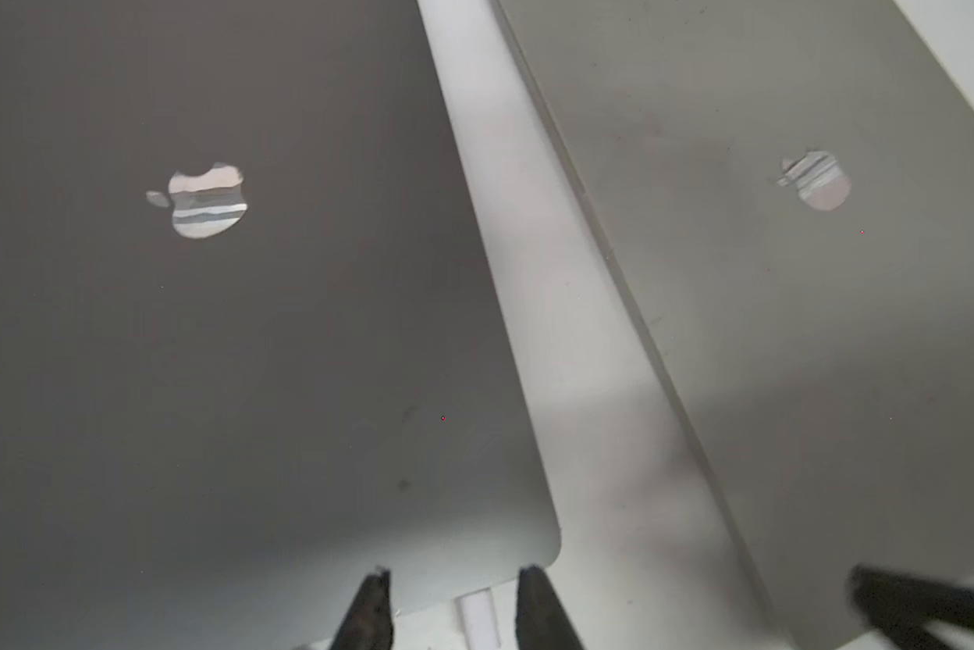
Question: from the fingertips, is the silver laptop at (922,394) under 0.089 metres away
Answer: No.

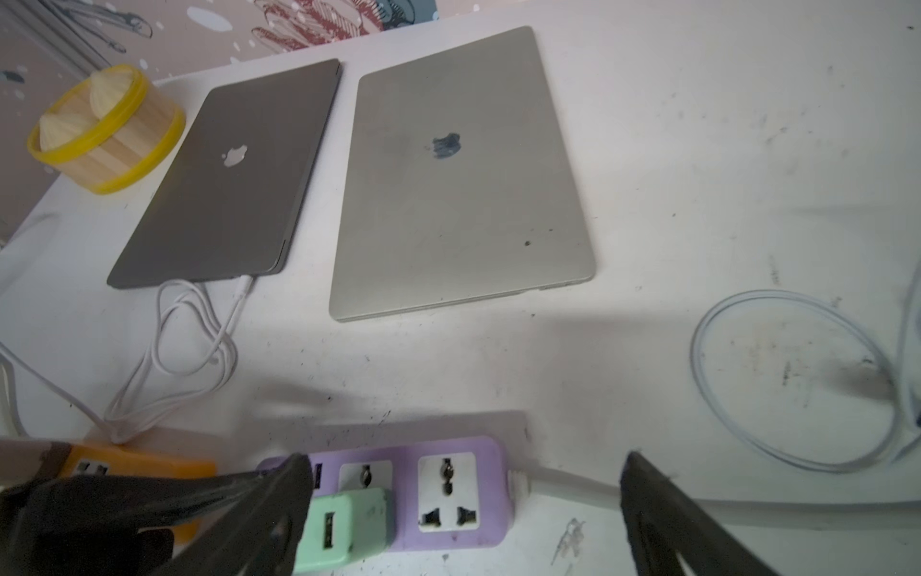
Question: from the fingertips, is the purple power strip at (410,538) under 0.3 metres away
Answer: Yes.

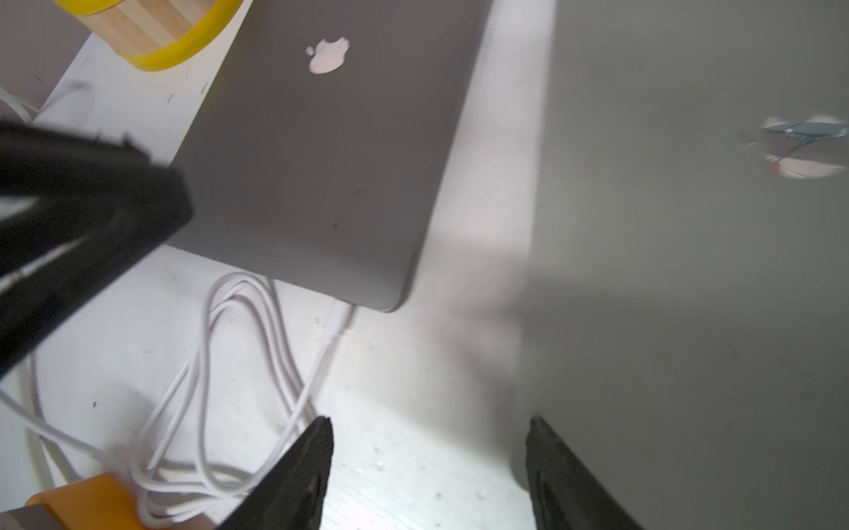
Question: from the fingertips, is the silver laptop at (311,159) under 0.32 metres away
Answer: Yes.

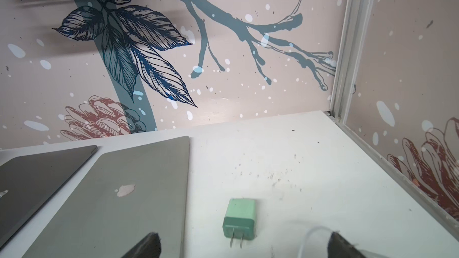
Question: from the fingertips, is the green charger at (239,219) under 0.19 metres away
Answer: Yes.

